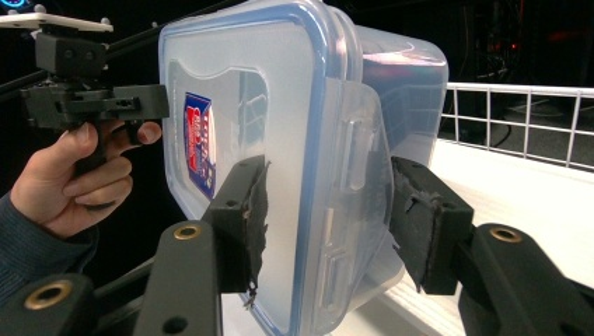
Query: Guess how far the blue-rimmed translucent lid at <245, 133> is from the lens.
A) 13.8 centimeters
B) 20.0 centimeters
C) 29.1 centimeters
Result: A) 13.8 centimeters
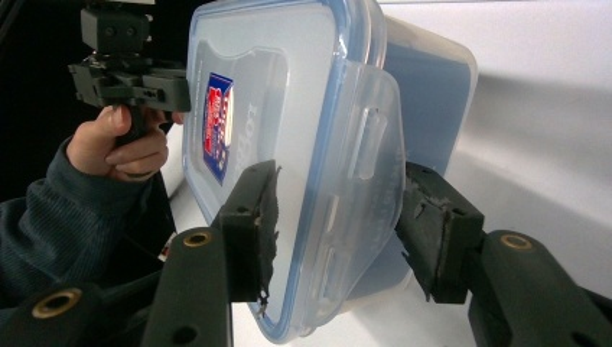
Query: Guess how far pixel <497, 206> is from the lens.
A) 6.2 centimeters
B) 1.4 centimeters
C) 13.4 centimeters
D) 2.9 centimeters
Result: C) 13.4 centimeters
